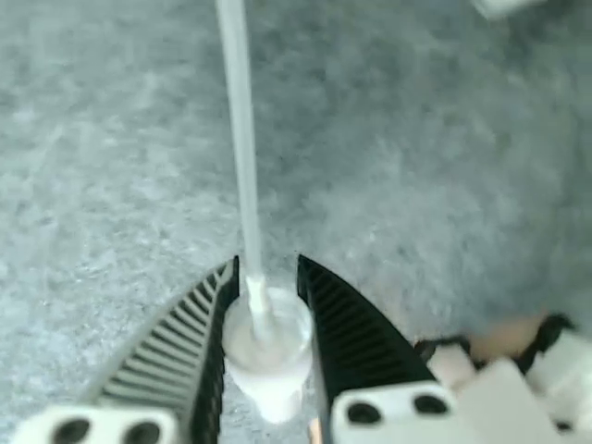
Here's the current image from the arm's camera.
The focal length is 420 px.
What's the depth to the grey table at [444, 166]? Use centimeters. 14.3
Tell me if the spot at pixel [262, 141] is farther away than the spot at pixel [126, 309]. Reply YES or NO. NO
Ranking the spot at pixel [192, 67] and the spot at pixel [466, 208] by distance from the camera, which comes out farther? spot at pixel [466, 208]
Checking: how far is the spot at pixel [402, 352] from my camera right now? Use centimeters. 9.3
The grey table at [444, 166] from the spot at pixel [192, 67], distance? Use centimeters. 8.8
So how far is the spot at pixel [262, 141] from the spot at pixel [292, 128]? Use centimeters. 1.1
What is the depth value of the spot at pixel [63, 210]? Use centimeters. 14.6
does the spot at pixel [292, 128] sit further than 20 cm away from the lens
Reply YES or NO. NO
